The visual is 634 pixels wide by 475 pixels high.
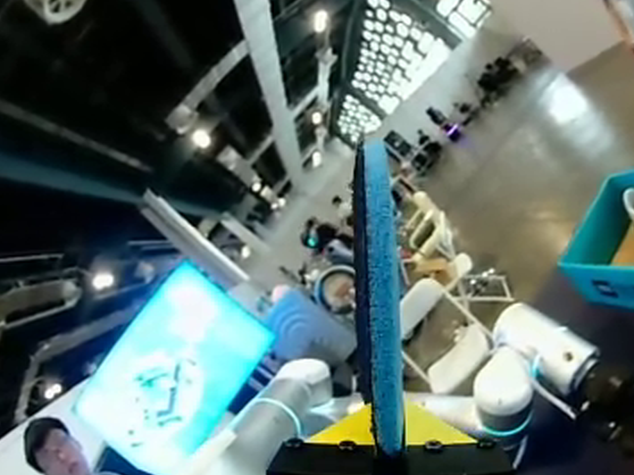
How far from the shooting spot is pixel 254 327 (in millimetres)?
1918

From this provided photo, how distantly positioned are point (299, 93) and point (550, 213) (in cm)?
625.7

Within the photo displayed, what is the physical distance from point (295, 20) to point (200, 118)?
243.7 centimetres

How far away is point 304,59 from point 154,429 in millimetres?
7177

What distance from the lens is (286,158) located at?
7.929 metres

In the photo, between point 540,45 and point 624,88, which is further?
point 540,45

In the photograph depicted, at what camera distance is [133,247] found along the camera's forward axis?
6648mm

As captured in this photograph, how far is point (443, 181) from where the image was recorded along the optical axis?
6.771 metres

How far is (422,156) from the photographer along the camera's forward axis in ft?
24.104

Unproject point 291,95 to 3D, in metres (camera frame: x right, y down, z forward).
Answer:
(-0.625, -3.022, 7.663)

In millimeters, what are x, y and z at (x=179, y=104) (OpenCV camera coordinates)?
(-2394, -2230, 5800)

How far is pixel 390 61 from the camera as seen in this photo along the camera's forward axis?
286.97 inches

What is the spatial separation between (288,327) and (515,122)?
194.63 inches

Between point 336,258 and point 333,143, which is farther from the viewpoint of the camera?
point 333,143

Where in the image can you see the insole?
(379, 275)

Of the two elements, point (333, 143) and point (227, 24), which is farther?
point (333, 143)

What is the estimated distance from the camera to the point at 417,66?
278.50 inches

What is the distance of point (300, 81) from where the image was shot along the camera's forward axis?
7.595m
